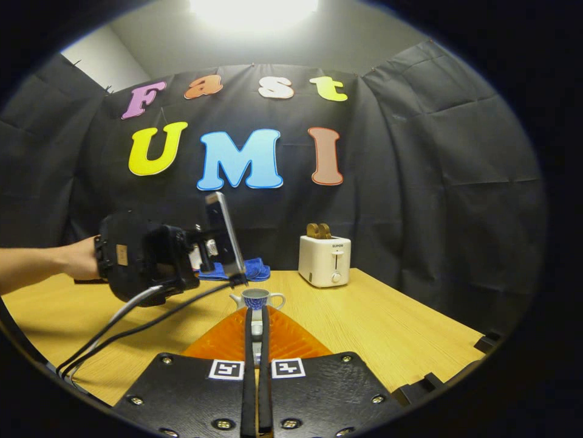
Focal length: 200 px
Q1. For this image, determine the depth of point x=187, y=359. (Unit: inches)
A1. 2.2 inches.

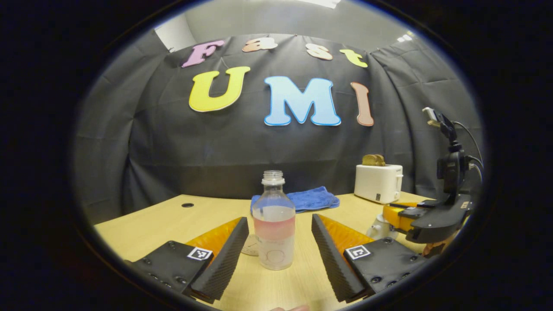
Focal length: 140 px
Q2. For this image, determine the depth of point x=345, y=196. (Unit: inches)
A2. 22.8 inches.

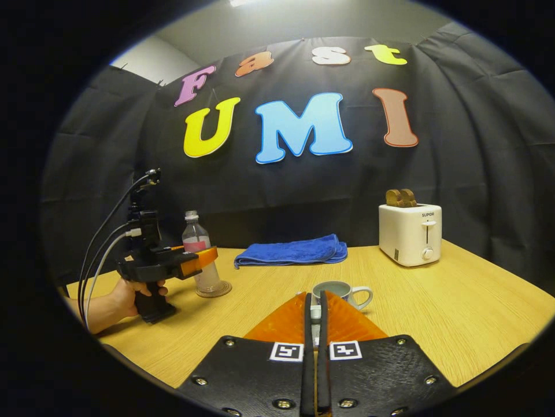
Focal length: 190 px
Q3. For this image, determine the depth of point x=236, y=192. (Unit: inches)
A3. 28.2 inches.

